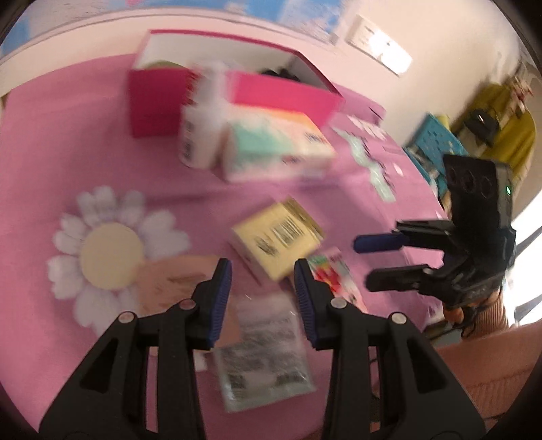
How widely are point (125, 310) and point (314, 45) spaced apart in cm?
53.6

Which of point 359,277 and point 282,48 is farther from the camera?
point 282,48

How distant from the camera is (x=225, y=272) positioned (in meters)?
0.105

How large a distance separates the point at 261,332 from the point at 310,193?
0.557 feet

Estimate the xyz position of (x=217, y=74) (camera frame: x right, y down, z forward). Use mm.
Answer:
(-37, -114, 141)

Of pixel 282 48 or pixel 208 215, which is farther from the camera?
pixel 282 48

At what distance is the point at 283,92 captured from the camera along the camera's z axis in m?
0.222

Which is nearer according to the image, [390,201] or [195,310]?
[195,310]

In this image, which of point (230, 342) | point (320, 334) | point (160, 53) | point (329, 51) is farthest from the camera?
point (329, 51)

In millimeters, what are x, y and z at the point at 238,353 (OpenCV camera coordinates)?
(-17, 103, 127)

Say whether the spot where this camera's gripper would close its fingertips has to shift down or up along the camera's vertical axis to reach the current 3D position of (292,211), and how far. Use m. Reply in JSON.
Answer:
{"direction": "up", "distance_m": 0.037}

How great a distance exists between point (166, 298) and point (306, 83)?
14.91 inches

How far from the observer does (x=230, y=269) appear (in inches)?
4.50

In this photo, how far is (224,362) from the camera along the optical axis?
0.121 metres

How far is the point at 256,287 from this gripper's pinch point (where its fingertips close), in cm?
4.4

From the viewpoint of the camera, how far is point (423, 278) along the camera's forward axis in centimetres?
10.5

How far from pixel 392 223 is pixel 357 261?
4.67 inches

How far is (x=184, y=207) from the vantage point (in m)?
0.184

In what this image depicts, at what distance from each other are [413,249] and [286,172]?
0.241 m

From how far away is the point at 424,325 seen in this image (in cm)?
19.2

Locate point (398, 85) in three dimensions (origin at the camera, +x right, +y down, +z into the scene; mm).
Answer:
(435, -408, 465)

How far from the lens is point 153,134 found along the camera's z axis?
0.218 metres

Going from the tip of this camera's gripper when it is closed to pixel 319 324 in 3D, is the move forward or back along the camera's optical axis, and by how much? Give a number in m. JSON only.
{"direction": "back", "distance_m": 0.061}

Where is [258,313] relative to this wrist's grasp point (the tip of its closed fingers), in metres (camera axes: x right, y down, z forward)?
(-0.003, 0.046, 0.022)

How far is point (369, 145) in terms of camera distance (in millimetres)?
386

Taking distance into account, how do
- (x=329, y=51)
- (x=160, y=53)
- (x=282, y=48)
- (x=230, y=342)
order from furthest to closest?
1. (x=329, y=51)
2. (x=282, y=48)
3. (x=160, y=53)
4. (x=230, y=342)

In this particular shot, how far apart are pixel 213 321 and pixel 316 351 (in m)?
0.125
